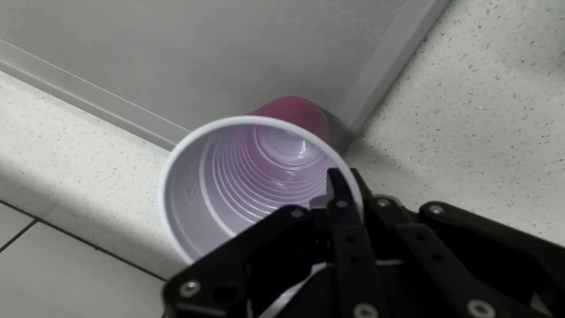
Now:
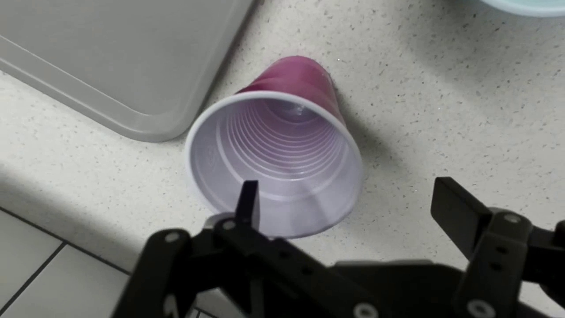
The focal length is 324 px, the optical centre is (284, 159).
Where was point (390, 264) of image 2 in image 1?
on the gripper
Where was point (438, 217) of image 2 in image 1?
on the gripper
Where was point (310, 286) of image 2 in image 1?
on the gripper
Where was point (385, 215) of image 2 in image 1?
hidden
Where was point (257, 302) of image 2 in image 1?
on the gripper
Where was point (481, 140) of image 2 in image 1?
out of view
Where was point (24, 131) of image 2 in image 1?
[150, 197]
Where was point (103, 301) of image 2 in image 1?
out of view
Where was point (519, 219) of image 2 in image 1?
on the gripper
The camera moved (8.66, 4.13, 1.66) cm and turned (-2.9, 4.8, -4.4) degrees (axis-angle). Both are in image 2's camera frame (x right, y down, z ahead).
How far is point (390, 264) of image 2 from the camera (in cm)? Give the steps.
Match in image 1: it moves with the camera, so can't triangulate
Depth ≈ 9.6 cm
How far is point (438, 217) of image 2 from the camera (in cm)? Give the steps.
Match in image 1: it moves with the camera, so can't triangulate
Depth ≈ 15.4 cm
